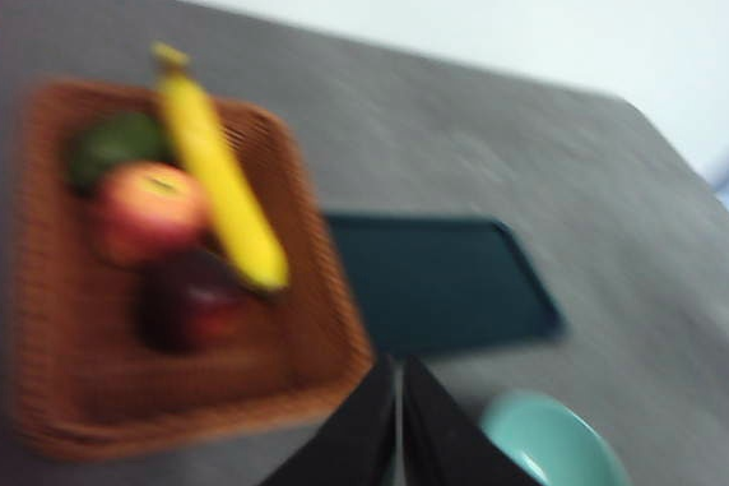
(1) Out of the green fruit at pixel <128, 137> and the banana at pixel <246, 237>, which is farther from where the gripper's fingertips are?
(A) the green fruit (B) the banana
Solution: A
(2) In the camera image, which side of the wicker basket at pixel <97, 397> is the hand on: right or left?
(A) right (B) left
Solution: A
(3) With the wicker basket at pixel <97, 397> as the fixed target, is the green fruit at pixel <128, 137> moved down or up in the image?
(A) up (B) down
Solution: B
